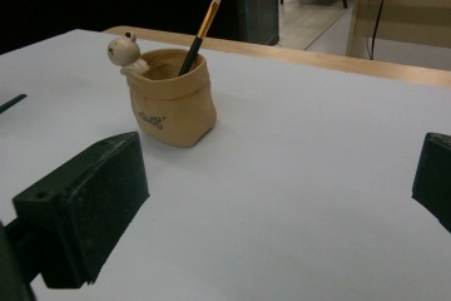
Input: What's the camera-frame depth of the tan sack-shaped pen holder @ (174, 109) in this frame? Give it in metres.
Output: 0.246 metres
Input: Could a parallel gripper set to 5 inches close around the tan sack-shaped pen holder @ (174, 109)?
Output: yes
